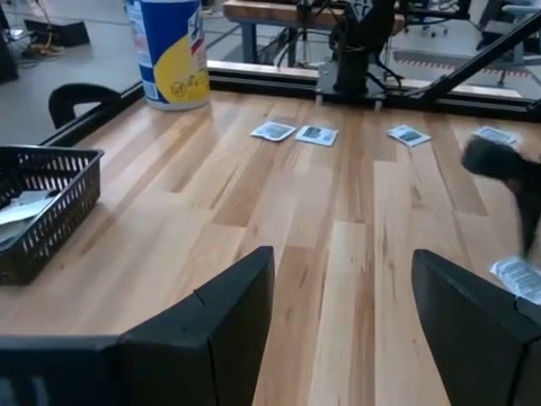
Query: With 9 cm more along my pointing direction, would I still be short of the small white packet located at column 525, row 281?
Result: Yes.
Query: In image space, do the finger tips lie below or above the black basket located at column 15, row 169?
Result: Below.
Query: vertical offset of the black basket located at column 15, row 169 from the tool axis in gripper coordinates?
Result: 4.0 cm down.
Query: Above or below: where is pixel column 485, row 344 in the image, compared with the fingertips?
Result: Below.
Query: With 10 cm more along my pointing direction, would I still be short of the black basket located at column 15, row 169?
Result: Yes.
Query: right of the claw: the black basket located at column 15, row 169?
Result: No.
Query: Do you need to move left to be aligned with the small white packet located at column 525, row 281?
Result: No.
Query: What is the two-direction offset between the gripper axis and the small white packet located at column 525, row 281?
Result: 18.5 cm right / 12.7 cm down.
